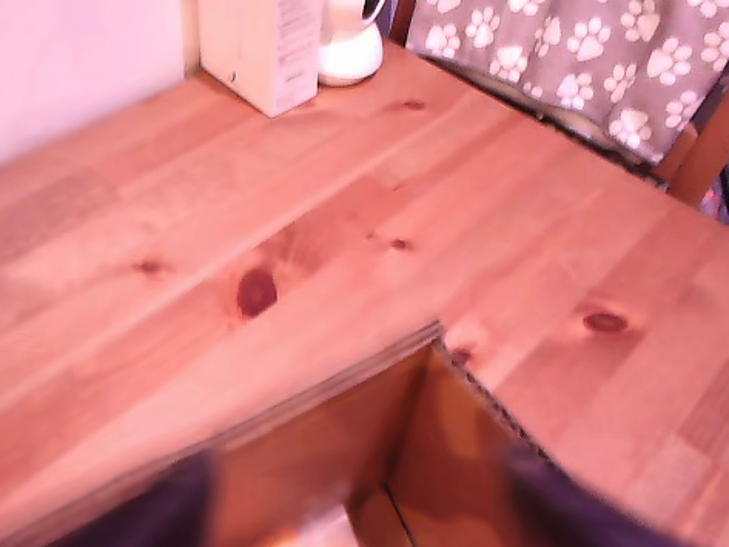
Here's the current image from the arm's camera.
How far into the scene is the point at (518, 327), counting from the camera in m? Answer in a sentence. It's roughly 0.447 m from the lens.
Distance, the point at (518, 327) to the point at (185, 127) in m? Tell me briefly. Close to 0.287 m.
How far is the point at (403, 532) from where the picture was taken in m? Answer in a sentence. It's roughly 0.315 m from the lens.
